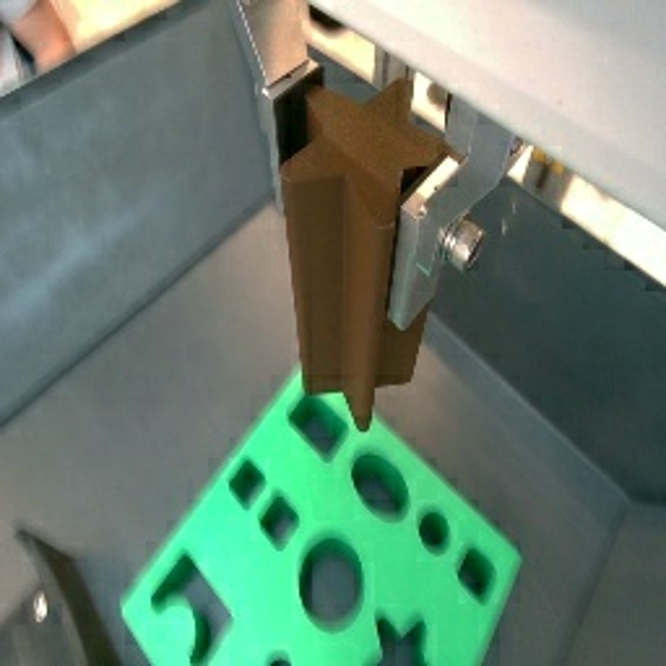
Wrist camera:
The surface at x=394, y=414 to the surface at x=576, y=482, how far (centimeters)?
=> Around 18.9 centimeters, point to point.
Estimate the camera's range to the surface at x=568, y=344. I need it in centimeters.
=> Its depth is about 38.3 centimeters.
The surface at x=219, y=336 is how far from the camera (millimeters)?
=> Close to 495 millimeters.
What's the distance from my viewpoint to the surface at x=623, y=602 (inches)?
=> I'd estimate 13.3 inches.
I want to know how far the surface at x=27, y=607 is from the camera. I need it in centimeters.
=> Somewhere near 36.0 centimeters.
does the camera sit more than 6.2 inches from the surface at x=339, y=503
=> yes
